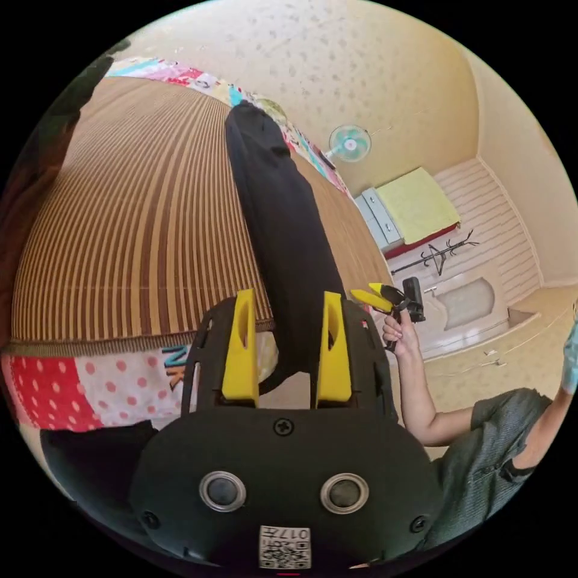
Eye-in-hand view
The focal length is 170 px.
Which is nearer to the camera, would you say: pixel [331, 236] or pixel [185, 301]?
In the depth comparison of pixel [331, 236] and pixel [185, 301], the closer one is pixel [185, 301].
Is the separation between pixel [198, 163] and the camera under 600 mm? Return a boolean.
true
What distance separates pixel [176, 285] from the camera?
In camera coordinates, pixel [176, 285] has a depth of 204 mm.
Identify whichever of pixel [360, 150] and pixel [428, 345] lies farther from the camera.
Of pixel [360, 150] and pixel [428, 345], the one sitting further away is pixel [428, 345].
Depth of pixel [392, 164] from the viewer?
The range from the camera to pixel [392, 164] is 2189 mm.
Could you work out the distance between pixel [198, 163] and pixel [392, 164]?
Going straight from pixel [198, 163] to pixel [392, 164] covers 3446 mm.
